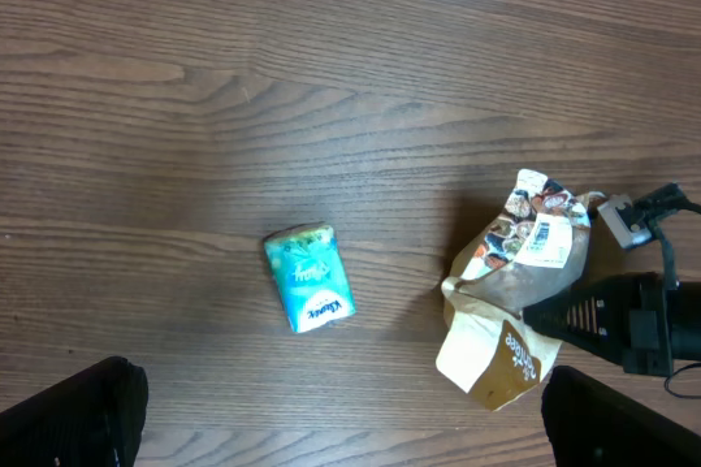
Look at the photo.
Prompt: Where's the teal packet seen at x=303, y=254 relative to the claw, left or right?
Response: Left.

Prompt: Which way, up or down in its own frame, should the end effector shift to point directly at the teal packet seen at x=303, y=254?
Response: Down.

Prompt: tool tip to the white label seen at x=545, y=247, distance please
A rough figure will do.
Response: 28 cm.

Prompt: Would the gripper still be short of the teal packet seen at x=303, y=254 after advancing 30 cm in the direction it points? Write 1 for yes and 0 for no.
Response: 0

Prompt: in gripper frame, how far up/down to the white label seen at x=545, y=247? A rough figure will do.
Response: 8 cm down.

